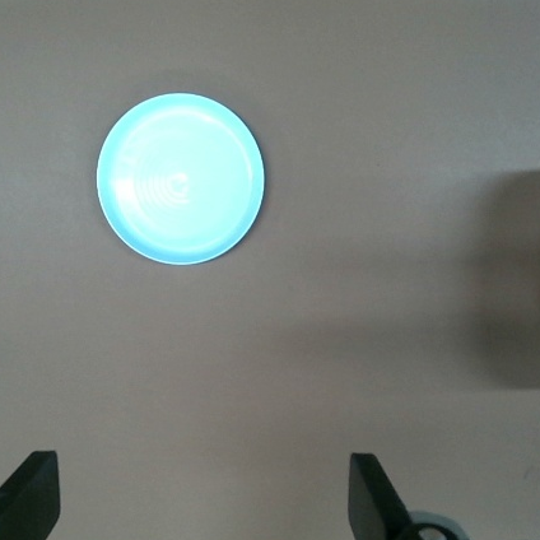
sideways + vertical offset from gripper axis to the light blue plate at pixel 181,168
(in cm) left 5.0 centimeters, then up 16.8 centimeters
What's the approach distance from the fingertips to the light blue plate at pixel 181,168? (in cm) 40.5 centimeters
